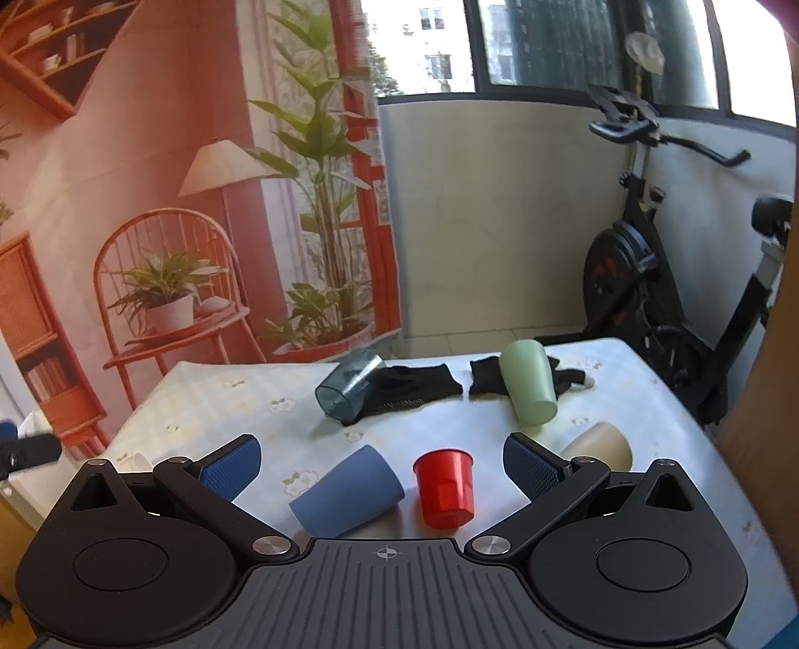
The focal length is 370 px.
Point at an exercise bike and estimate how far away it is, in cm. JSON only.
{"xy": [664, 279], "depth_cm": 83.9}
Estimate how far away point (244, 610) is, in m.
0.041
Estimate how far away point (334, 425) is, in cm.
50.3
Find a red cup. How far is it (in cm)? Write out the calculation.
Pixel: (444, 487)
Edges: (418, 490), (473, 488)
Size in pixels = √((473 - 418)² + (490 - 488)²) = 55 px
Actual size ≈ 5.3 cm
Depth = focal length · actual size / size in pixels = 370 · 5.3 / 55 = 35.7 cm
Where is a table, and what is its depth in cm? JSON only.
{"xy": [209, 399], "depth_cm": 58.1}
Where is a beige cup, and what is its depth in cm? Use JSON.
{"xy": [602, 444], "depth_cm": 32.5}
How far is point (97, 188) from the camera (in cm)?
63.1
